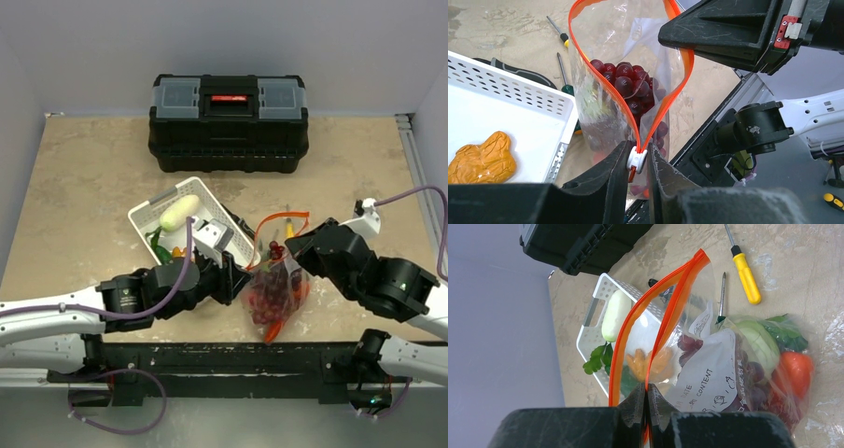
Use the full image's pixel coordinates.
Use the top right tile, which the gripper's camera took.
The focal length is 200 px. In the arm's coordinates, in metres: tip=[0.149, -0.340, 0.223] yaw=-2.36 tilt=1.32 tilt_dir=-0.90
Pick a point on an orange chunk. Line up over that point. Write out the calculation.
Orange chunk: at (480, 158)
Going straight down, the gripper lands at: (592, 180)
Gap right in the picture: about -0.146 m
Gap up in the picture: about 0.016 m
Picture right, in the arm's axes = (cos(yaw), sin(yaw)) = (cos(-2.36), sin(-2.36)) = (-0.710, -0.704)
Picture up, in the arm's axes = (-sin(yaw), cos(yaw)) = (0.704, -0.710)
Move = gap right * picture right + gap up * picture up = -0.146 * (-0.710, -0.704) + 0.016 * (0.704, -0.710) = (0.115, 0.091) m
Target = tip + move = (0.149, -0.340) + (0.115, 0.091) = (0.264, -0.249) m
Distance to move = sqrt(0.115^2 + 0.091^2) = 0.147 m
Already lined up (within 0.02 m)? 0.147 >= 0.02, so no
